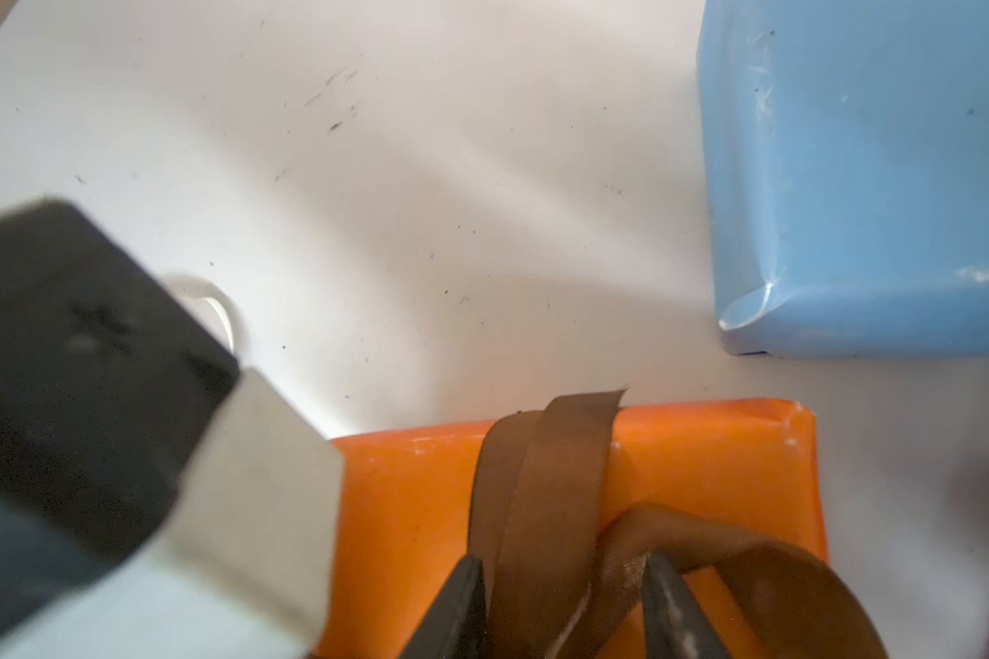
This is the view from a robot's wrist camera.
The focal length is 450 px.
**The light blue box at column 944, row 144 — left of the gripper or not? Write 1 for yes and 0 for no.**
0

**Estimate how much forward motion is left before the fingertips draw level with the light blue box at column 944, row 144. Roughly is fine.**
~2 inches

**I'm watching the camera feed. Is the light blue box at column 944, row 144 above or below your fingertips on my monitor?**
above

